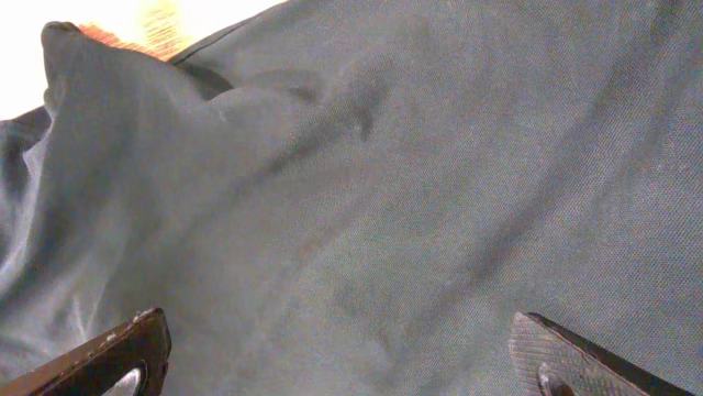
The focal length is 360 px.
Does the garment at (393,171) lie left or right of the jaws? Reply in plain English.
Relative to my fingers, the garment at (393,171) is on my right.
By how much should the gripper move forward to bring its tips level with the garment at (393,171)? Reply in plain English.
Along the tool axis, the garment at (393,171) sits beyond the tool tip by 100 millimetres.
